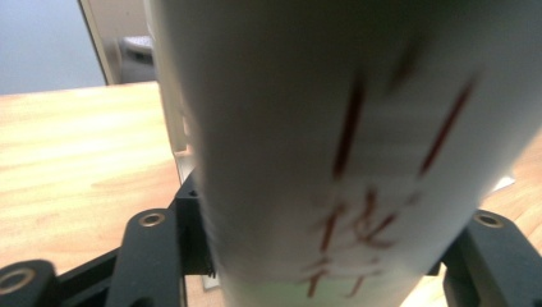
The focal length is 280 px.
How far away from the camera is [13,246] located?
0.618 feet

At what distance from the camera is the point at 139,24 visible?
1222 mm

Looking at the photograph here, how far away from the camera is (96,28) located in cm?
117.3

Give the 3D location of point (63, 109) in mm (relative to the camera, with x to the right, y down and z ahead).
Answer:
(-237, -51, 314)

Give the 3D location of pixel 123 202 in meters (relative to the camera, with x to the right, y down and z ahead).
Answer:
(-0.120, 0.040, 0.223)

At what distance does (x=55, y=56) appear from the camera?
3.876 ft

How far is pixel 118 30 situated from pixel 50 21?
23.6 cm

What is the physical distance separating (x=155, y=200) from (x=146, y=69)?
5.530 feet

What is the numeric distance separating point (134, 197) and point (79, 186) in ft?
0.16

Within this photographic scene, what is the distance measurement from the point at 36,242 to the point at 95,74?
1.36m

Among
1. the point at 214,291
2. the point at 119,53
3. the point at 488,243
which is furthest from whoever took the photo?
the point at 119,53

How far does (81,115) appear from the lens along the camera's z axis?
308 millimetres

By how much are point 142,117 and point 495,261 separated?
329 millimetres

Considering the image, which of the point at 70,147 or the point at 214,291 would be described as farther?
the point at 70,147

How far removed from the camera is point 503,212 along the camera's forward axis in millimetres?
248

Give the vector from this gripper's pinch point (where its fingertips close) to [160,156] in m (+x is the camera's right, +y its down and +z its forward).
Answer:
(-0.116, -0.005, 0.154)

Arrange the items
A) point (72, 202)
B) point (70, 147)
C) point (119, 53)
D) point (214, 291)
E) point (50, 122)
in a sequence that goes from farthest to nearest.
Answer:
point (119, 53), point (50, 122), point (70, 147), point (72, 202), point (214, 291)

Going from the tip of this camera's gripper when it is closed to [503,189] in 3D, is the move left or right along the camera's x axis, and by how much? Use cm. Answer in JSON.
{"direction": "right", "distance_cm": 21.9}

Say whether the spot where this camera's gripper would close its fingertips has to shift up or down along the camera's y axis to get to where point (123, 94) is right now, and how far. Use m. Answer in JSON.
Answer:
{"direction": "up", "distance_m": 0.083}

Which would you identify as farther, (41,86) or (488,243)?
(41,86)

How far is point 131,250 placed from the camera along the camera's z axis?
61 mm

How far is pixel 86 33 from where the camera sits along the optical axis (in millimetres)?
1172

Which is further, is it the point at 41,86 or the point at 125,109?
the point at 41,86

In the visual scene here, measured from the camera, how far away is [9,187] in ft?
0.74

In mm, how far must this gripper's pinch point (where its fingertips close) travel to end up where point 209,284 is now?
113

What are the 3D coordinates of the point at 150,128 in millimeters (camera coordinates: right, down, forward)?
(-132, -27, 301)

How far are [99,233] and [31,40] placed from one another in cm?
134.3
